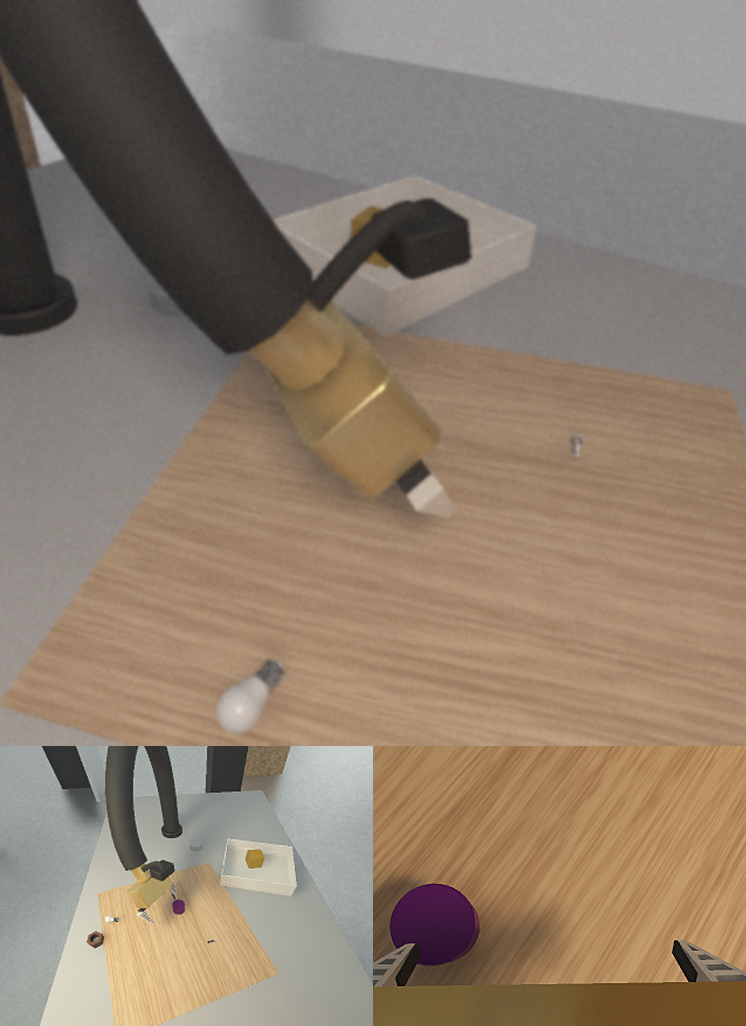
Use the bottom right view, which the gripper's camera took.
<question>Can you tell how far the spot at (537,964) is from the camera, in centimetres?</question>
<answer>18.3 centimetres</answer>
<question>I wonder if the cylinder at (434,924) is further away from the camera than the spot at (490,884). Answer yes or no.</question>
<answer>No</answer>
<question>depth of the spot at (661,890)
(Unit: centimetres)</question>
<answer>20.3 centimetres</answer>
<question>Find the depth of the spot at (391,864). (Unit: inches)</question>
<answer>7.1 inches</answer>
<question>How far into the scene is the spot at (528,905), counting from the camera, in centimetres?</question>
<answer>18.9 centimetres</answer>
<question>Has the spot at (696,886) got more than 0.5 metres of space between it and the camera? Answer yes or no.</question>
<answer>No</answer>
